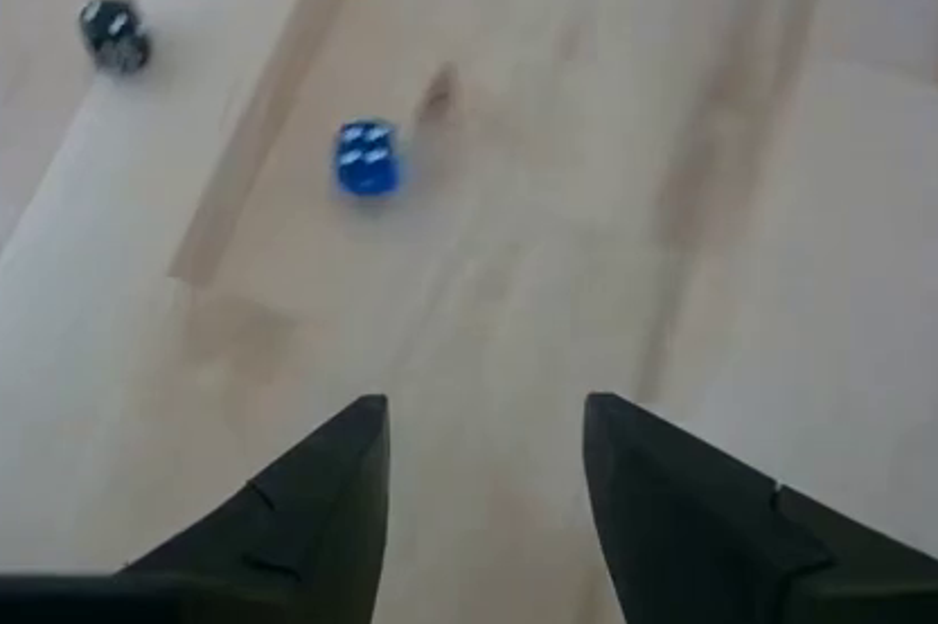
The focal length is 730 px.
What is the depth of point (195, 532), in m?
0.065
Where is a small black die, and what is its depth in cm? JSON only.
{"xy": [113, 30], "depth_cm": 18.7}
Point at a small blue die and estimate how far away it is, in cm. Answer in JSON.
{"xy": [364, 161], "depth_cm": 17.4}
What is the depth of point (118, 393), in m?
0.173
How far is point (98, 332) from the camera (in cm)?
17.8
